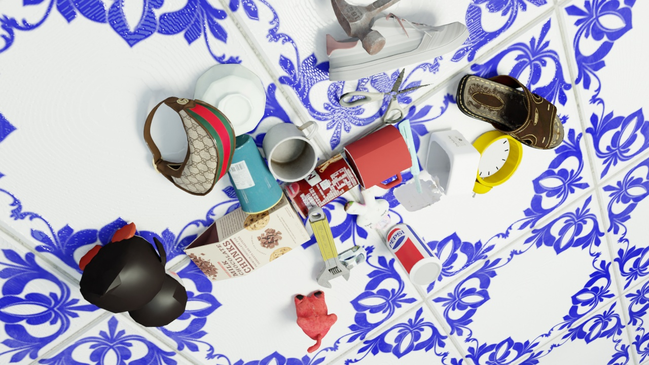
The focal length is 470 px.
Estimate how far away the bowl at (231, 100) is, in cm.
73.1
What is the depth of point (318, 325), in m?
0.955
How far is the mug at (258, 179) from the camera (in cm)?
79.3
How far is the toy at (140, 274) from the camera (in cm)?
80.6
